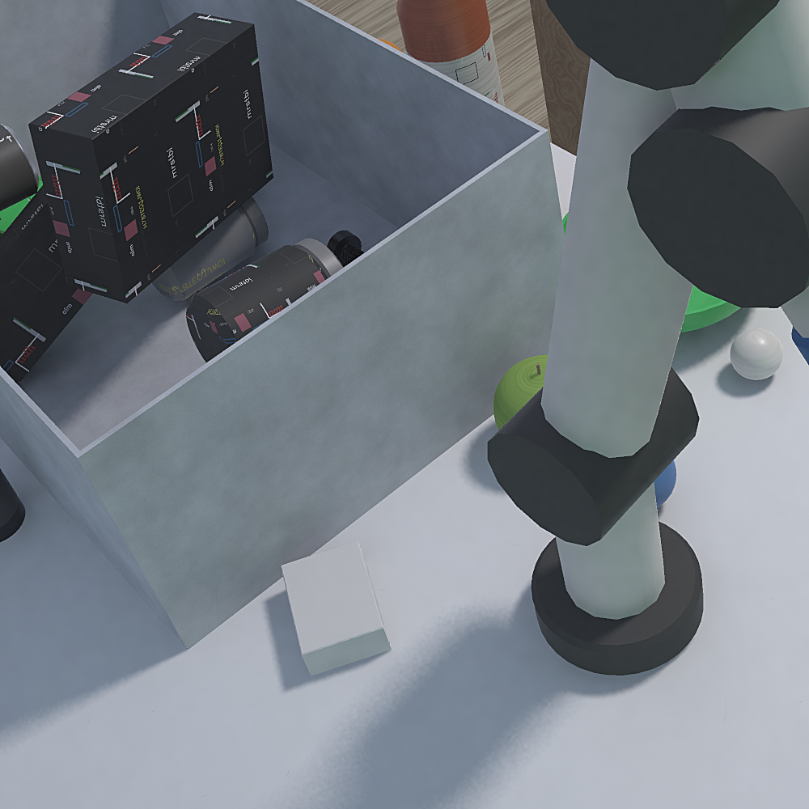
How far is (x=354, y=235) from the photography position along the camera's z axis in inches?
49.86

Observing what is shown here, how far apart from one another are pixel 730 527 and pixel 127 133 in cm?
53.6

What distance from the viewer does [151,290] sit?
4.307ft

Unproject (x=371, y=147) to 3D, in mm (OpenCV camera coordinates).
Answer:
(-29, -226, 1244)

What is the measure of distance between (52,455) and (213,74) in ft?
1.179

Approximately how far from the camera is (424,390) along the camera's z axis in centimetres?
105.6

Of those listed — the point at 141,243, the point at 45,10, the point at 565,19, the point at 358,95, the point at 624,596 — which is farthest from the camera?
the point at 45,10

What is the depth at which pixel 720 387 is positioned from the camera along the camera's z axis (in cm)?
109.8

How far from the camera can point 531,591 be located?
100.5 cm

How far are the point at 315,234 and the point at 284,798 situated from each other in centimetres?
57.0

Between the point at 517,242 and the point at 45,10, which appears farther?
the point at 45,10

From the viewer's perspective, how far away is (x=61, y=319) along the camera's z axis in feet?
4.062

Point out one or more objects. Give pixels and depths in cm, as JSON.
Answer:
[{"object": "ball", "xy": [756, 353], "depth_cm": 106.7}]

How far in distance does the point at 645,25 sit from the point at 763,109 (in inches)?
2.26

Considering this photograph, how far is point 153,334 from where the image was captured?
1.271 meters

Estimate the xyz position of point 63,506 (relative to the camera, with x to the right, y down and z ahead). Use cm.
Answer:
(-27.4, 8.2, 113.5)

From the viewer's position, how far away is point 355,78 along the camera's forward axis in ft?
3.893

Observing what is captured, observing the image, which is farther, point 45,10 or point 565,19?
point 45,10
